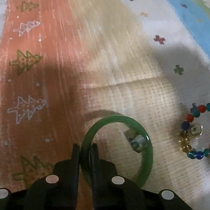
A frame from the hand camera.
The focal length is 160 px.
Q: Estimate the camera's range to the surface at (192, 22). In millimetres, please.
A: The depth is 259 millimetres.
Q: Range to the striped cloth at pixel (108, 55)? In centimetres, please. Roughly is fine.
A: The striped cloth at pixel (108, 55) sits about 19 centimetres away.
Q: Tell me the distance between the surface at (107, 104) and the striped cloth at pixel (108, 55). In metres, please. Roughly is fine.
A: About 0.07 metres.
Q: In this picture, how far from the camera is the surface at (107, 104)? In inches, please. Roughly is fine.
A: It's roughly 7 inches from the lens.
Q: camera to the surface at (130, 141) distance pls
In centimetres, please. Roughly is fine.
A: 15 centimetres from the camera.
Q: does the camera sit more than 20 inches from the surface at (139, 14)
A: nope
